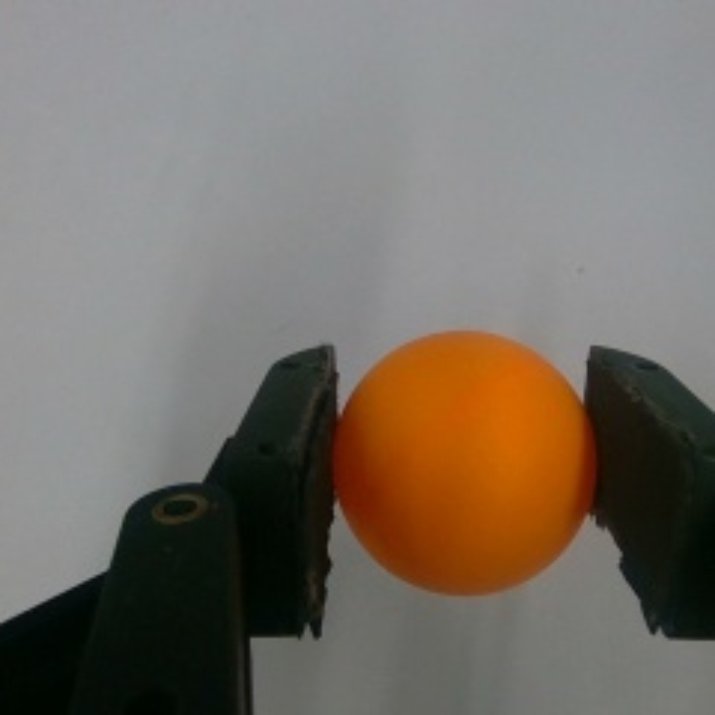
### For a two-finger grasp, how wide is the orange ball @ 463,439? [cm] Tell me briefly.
Approximately 3.6 centimeters.

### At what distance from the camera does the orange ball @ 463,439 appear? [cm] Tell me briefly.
Its depth is about 7.8 centimeters.

